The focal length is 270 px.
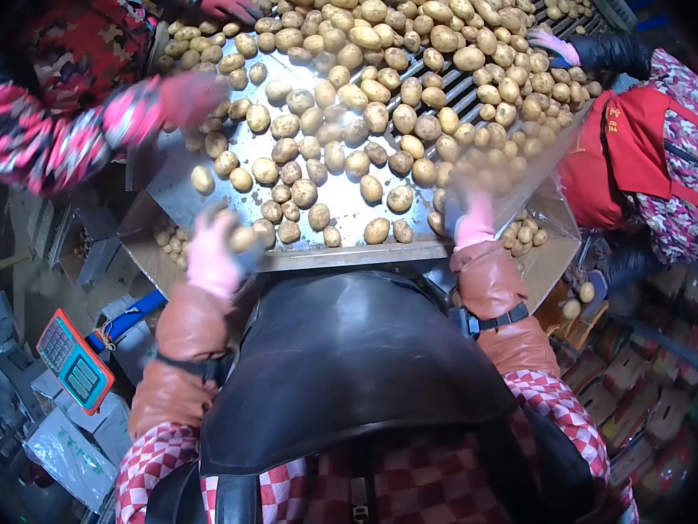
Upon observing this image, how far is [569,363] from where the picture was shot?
1.347m

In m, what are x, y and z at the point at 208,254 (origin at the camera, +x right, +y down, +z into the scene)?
(-0.192, -0.011, 0.332)

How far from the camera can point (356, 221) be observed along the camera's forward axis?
20.82 inches

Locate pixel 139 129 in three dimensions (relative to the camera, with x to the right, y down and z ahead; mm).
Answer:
(-307, -195, 268)

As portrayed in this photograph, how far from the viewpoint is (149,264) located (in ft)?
2.124

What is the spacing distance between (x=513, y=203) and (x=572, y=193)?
27.1 centimetres

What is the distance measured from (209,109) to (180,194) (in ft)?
0.761

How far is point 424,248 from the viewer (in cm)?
49.9

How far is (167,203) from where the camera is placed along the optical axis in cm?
50.0

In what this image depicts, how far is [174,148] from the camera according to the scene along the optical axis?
46.7 centimetres

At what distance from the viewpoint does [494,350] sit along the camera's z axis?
0.339 m

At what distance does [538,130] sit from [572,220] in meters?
0.263

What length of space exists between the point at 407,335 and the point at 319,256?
28.5 cm

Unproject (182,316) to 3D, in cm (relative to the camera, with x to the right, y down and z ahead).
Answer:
(-22.3, 7.3, 30.6)

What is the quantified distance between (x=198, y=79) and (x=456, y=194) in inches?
18.85

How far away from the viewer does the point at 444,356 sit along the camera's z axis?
0.210 m

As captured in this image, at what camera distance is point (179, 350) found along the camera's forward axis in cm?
29.2
